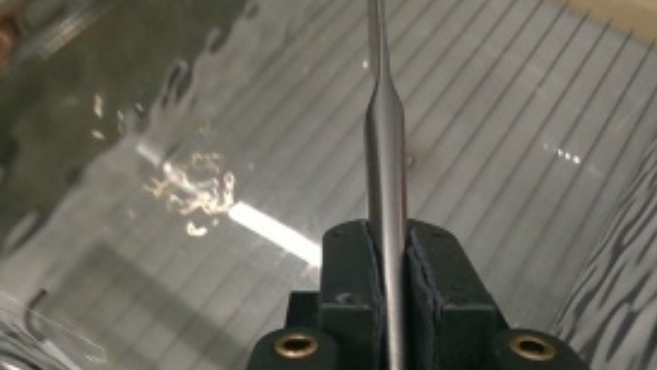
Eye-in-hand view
How far is the surface at <133, 318> from where the picture was taken?
17.5 cm

Tell me by how much the surface at <540, 13> is farther from the camera than the surface at <8, 85>.
8.5 cm

How far off is the surface at <270, 116> from whoever took this picture?
21.3 cm

Is the surface at <422, 82> more than 9 cm from where the picture was taken?
yep

Say the depth of the surface at <362, 178>.
20.0 cm

How far off is the surface at <655, 193> from whoever took this picture?
16.0 cm

In the actual world, the surface at <8, 85> is how far from the surface at <133, 318>?
8.2 cm

